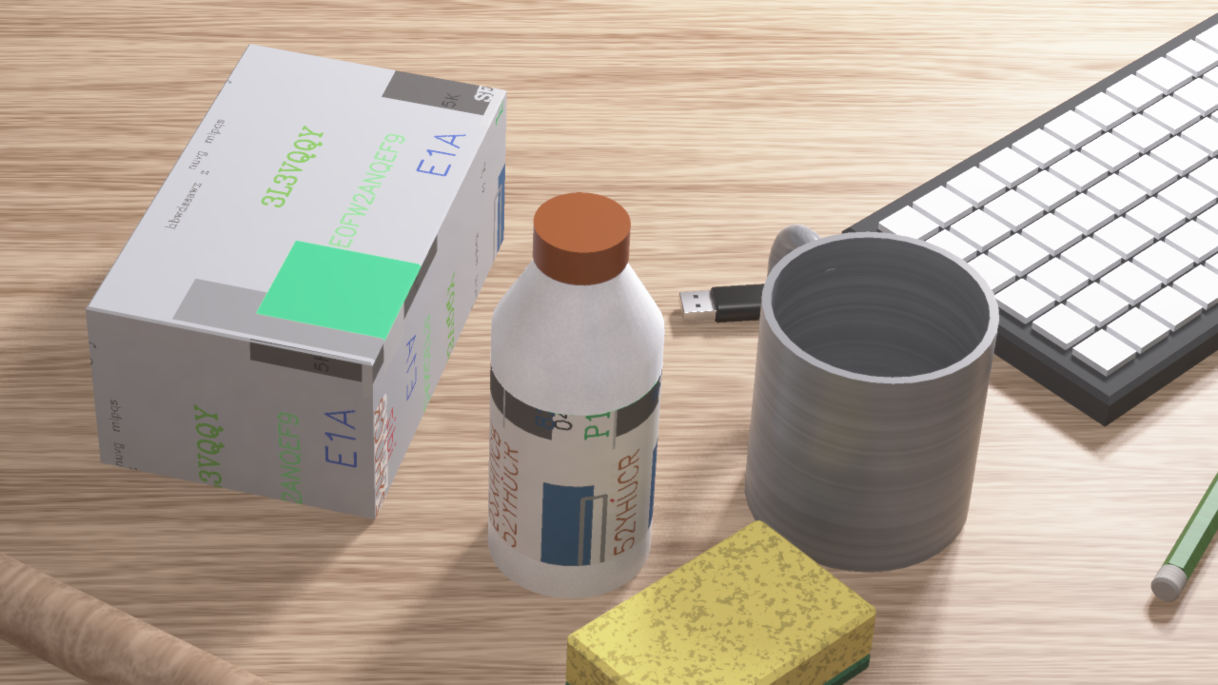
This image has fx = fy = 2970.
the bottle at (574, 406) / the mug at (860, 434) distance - 9.7 centimeters.
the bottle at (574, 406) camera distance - 92.6 centimeters.
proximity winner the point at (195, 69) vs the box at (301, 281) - The box at (301, 281).
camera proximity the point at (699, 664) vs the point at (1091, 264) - The point at (699, 664).
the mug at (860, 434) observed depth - 95.6 centimeters.
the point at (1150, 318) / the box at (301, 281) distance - 31.1 centimeters.
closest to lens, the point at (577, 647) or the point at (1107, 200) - The point at (577, 647).
